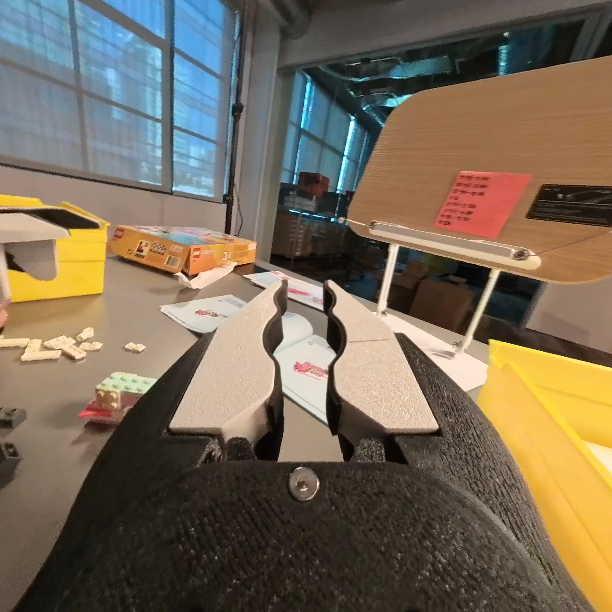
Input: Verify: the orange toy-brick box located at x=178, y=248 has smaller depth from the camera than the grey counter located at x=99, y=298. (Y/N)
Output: N
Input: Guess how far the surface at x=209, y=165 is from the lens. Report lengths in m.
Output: That's 3.282 m.
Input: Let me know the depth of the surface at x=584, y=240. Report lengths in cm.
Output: About 25.4 cm from the camera.
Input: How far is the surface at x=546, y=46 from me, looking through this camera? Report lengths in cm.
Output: Somewhere near 259.3 cm.
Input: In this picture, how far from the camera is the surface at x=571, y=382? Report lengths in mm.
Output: 183 mm or so.
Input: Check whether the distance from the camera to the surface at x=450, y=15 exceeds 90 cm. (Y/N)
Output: Y
